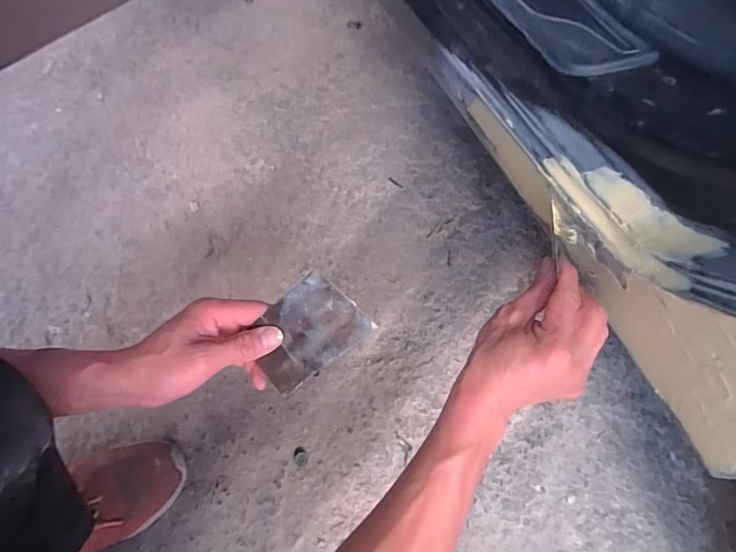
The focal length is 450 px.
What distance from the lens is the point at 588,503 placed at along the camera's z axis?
1.778 ft

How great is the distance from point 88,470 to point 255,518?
0.21 meters

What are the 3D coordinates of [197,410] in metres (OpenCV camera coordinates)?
(-0.225, 0.180, 0.630)

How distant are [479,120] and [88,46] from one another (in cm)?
80.3

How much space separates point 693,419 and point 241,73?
0.85m

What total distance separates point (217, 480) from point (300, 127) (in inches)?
21.85

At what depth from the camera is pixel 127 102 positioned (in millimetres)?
834

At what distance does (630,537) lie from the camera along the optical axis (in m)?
0.53

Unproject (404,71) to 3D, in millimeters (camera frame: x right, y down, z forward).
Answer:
(67, -365, 814)

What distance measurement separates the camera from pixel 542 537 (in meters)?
0.53

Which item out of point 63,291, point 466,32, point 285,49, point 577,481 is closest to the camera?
point 466,32

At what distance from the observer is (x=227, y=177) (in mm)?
767

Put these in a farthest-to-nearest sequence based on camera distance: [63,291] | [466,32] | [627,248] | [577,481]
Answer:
[63,291], [577,481], [466,32], [627,248]

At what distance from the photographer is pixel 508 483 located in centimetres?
55.7

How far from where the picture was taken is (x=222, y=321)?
0.41 m

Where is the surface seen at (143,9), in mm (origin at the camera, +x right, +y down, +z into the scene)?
(-416, -500, 901)

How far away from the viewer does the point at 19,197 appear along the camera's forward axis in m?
0.78

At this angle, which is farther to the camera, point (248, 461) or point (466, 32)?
point (248, 461)

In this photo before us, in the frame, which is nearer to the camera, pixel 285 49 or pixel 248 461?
pixel 248 461

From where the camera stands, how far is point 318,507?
1.890ft

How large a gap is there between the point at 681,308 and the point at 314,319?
28.2 centimetres

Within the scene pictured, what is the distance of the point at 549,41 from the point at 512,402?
0.31 metres
